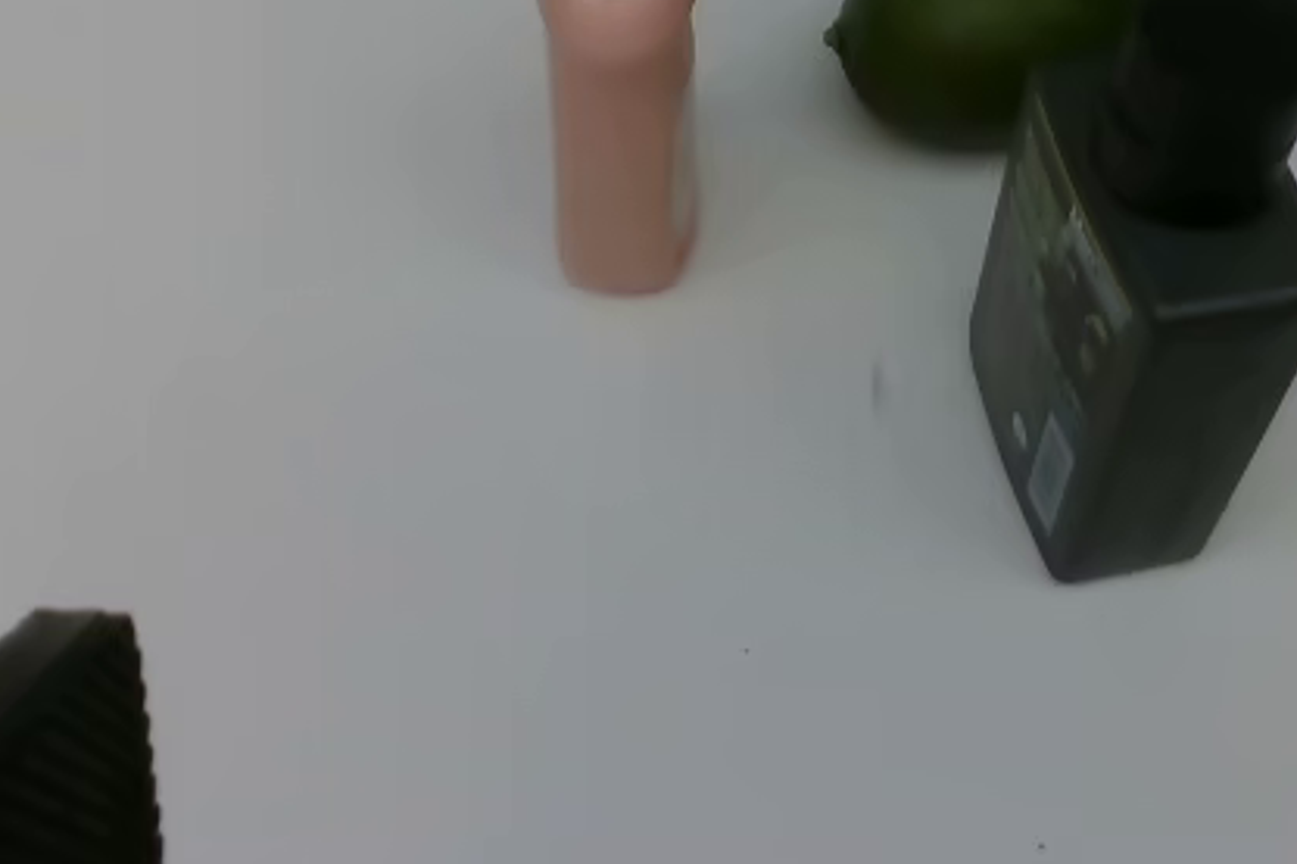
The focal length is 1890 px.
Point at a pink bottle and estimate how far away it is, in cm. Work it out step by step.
Location: (625, 95)
Edge pixels: (550, 68), (693, 68)
Size in the image = 693 - 550 = 143 px
Physical size ≈ 2.9 cm
Distance from the camera = focal length * physical size / size in the image = 1890 * 2.9 / 143 = 38.3 cm
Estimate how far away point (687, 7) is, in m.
0.371
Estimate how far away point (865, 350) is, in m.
0.429
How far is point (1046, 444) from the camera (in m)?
0.372
